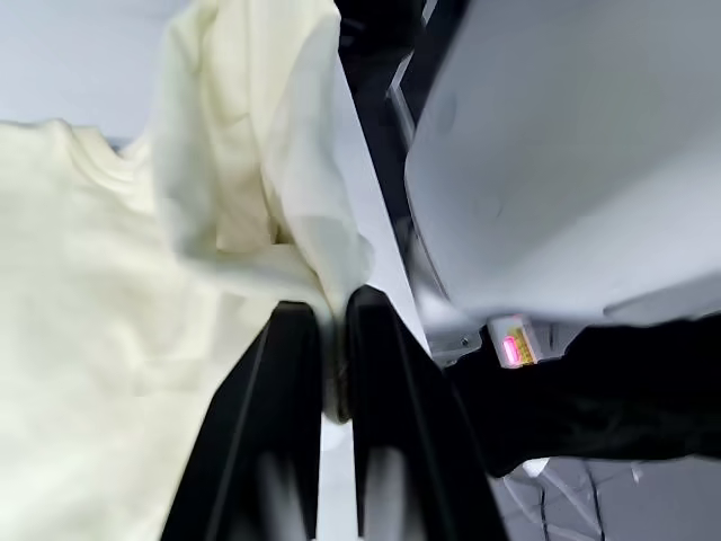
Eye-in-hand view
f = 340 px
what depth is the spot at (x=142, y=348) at From the viewpoint of this photo, the spot at (x=142, y=348) is 18.7 cm away.
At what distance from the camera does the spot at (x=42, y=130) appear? The distance from the camera to the spot at (x=42, y=130) is 20.8 cm.
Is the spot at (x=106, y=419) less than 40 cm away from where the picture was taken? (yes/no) yes
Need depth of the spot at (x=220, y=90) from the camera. In camera coordinates, the spot at (x=220, y=90) has a depth of 14.0 cm.
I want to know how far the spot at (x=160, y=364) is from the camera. From where the picture was taken, the spot at (x=160, y=364) is about 18.6 cm away.
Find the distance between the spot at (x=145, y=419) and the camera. The depth of the spot at (x=145, y=419) is 18.4 cm.
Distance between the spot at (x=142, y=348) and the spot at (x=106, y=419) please In the real scene, the spot at (x=142, y=348) and the spot at (x=106, y=419) are separated by 4.2 cm, point to point.
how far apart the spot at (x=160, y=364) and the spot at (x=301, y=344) The spot at (x=160, y=364) and the spot at (x=301, y=344) are 15.6 cm apart.
